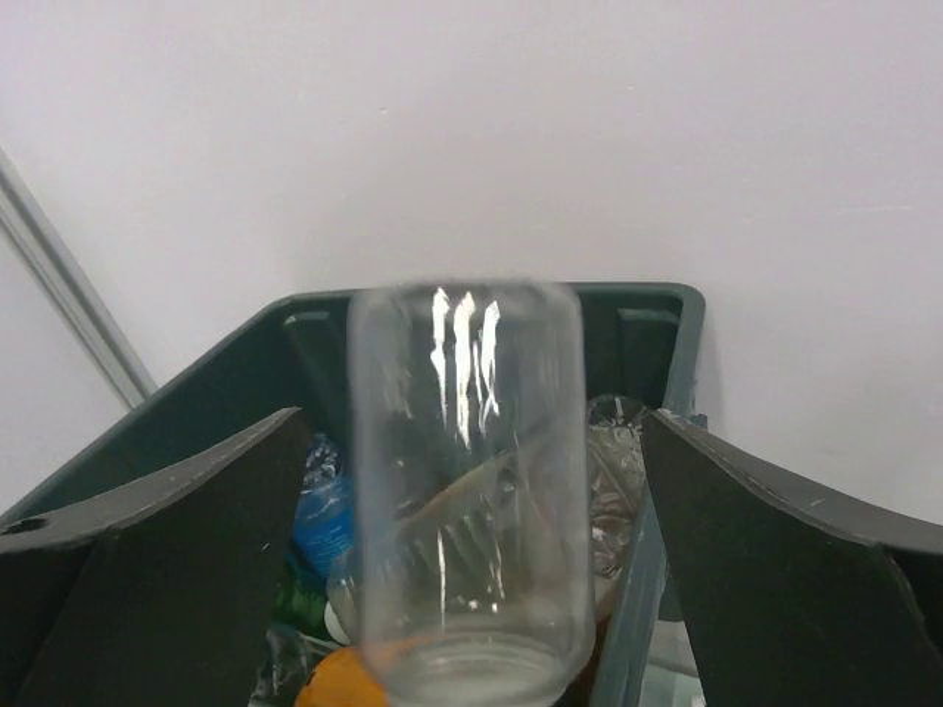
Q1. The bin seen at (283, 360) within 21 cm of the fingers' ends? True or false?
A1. False.

